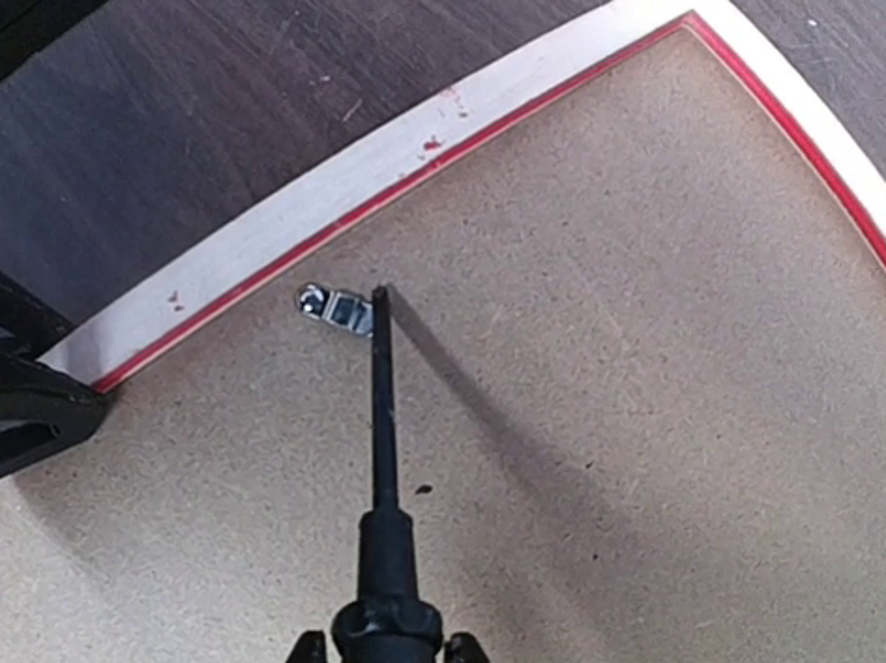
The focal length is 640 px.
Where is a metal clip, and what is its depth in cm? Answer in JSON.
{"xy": [343, 309], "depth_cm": 15.6}
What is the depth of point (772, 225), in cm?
15.5
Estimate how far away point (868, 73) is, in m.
0.178
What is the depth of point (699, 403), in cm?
14.6
